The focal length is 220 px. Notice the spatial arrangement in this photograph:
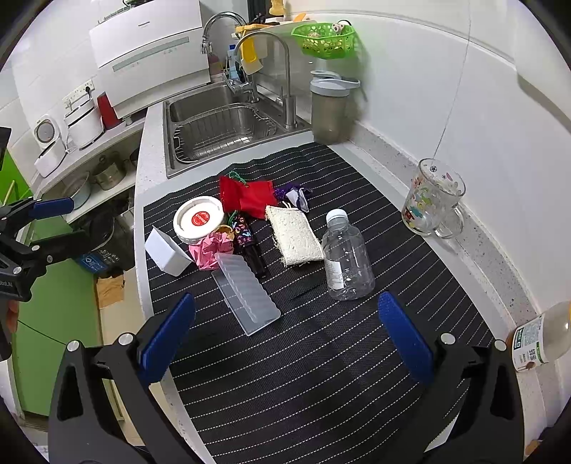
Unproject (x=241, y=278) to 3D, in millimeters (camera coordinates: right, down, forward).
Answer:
(-56, 61, 272)

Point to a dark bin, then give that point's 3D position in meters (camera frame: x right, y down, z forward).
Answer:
(104,246), at (-1.085, 0.094, 0.979)

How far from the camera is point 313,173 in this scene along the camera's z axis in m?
0.432

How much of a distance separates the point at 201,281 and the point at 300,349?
0.170 meters

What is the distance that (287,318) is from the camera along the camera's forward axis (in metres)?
0.267

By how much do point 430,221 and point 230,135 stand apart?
0.729 metres

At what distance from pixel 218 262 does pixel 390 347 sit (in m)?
0.252

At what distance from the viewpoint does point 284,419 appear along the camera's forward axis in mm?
187

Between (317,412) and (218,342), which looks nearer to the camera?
(317,412)

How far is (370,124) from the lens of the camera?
43.2cm

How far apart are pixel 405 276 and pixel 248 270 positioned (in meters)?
0.233

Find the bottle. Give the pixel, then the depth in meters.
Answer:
(346,257), 0.261 meters

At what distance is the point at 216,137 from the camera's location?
749 mm

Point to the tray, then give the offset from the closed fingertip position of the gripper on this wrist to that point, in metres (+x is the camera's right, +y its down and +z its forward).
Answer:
[246,296], offset (-0.047, 0.041, 0.119)

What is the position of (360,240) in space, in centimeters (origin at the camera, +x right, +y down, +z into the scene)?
(9.6, 1.2, 27.0)

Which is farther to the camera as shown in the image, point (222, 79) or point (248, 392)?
point (222, 79)

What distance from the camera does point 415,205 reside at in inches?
11.78

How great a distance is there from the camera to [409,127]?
0.342m

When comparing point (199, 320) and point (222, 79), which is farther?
point (222, 79)

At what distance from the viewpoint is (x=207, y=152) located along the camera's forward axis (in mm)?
723
